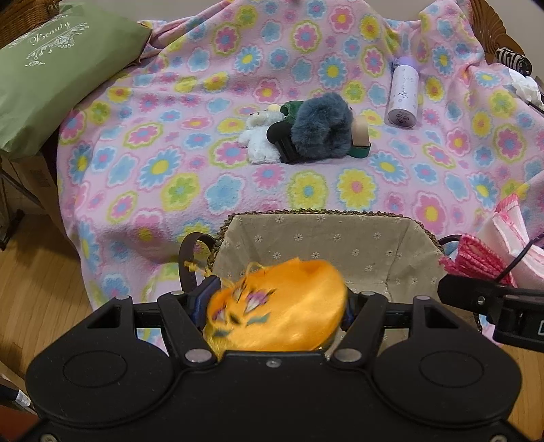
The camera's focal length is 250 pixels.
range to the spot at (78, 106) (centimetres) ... 32.7
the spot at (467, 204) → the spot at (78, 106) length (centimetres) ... 68.6
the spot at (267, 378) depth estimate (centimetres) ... 5.3
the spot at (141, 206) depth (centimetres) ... 29.1
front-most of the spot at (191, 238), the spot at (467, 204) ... spot at (191, 238)
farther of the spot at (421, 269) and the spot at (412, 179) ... spot at (412, 179)
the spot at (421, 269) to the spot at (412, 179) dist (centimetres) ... 14.8
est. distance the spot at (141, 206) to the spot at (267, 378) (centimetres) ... 29.6
